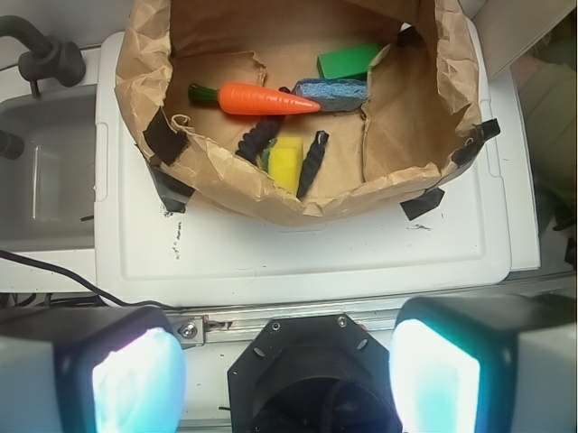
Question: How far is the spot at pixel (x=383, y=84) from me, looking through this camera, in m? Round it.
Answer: ~0.29 m

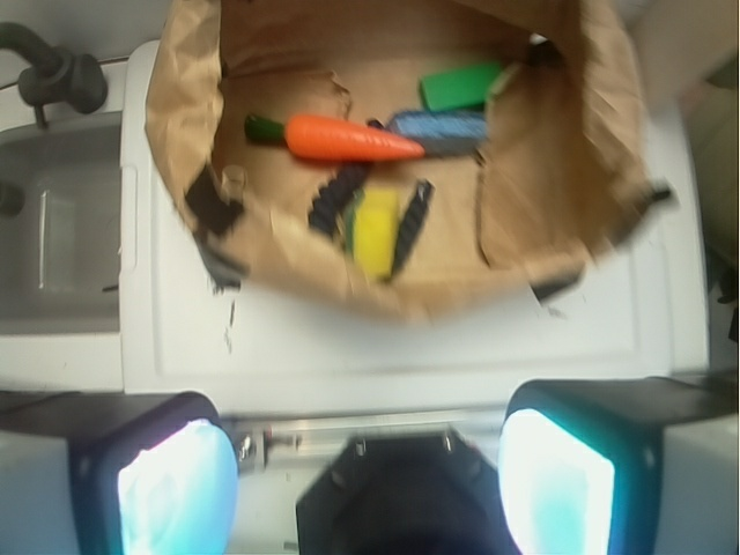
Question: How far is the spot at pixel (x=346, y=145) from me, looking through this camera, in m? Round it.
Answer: ~0.26 m

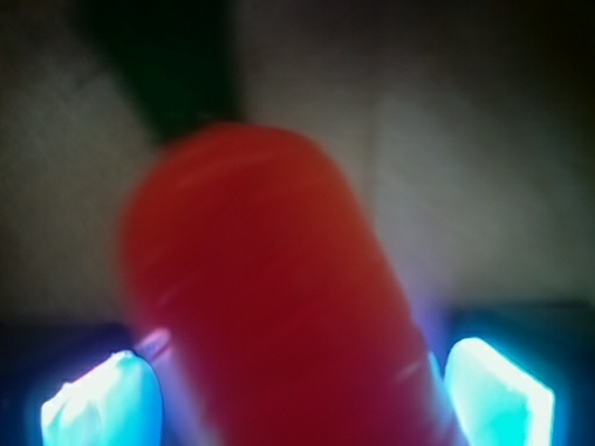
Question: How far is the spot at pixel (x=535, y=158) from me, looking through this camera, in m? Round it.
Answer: ~0.09 m

